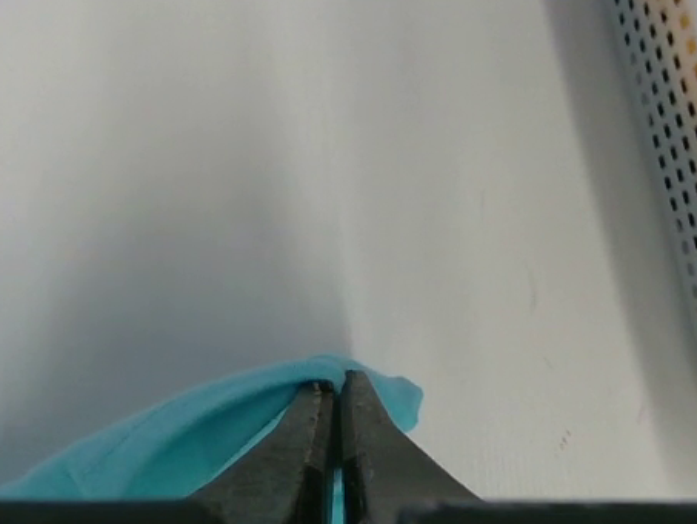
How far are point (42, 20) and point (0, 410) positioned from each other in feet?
0.574

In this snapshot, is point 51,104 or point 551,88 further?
point 551,88

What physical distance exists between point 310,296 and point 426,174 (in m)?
0.082

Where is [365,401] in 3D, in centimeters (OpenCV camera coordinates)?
(0.3, 2.5, 11.9)

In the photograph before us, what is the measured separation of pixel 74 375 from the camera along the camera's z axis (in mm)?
279

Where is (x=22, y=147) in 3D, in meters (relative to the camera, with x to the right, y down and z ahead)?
(-0.144, -0.050, 0.295)

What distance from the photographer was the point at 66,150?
29.7 cm

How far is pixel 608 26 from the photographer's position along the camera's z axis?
13.83 inches

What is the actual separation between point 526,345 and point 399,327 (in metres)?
0.062

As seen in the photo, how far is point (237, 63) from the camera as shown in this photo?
31.8 centimetres

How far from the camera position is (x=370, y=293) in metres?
0.306

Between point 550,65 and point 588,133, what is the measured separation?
0.130 feet

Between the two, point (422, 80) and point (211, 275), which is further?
point (422, 80)

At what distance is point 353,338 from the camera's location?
30.1 cm

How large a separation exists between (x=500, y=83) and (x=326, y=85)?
0.087 metres

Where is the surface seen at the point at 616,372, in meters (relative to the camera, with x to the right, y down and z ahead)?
(0.129, 0.053, 0.318)

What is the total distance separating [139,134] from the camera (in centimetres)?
30.4

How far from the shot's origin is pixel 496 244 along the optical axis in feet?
1.052

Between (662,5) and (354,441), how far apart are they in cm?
26.3

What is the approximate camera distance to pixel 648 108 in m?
0.323
